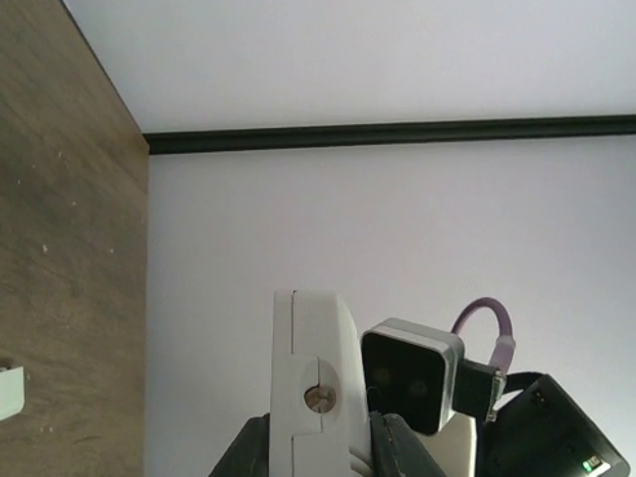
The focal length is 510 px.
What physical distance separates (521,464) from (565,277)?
27.24 inches

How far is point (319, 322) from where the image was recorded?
0.090 meters

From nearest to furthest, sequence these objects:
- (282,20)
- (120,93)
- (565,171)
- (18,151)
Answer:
1. (18,151)
2. (282,20)
3. (120,93)
4. (565,171)

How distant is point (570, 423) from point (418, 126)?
737 mm

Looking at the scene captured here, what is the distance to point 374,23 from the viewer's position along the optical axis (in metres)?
0.679

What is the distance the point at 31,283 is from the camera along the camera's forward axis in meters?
0.444

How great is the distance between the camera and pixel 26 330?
42.7 cm

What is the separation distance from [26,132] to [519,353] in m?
0.761

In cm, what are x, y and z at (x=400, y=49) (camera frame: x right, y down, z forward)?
(11.7, -26.9, 73.3)

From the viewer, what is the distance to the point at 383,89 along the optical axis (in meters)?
0.826

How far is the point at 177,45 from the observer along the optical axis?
0.686 metres

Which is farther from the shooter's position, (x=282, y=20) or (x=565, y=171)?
(x=565, y=171)

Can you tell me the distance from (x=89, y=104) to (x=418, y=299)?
568 millimetres

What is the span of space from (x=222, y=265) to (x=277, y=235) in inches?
4.13

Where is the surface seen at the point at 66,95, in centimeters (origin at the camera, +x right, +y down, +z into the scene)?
(-27.0, -15.3, 54.8)

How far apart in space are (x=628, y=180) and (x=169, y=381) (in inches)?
35.07

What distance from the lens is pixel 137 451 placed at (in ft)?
2.259

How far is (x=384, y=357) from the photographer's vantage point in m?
0.226

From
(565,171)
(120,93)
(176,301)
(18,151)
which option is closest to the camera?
(18,151)

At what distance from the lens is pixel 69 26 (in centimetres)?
56.6

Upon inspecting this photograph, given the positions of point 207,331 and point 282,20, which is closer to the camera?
point 282,20

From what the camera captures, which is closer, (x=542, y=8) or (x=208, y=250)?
(x=542, y=8)

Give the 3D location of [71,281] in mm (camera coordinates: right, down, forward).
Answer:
(-257, 45, 525)
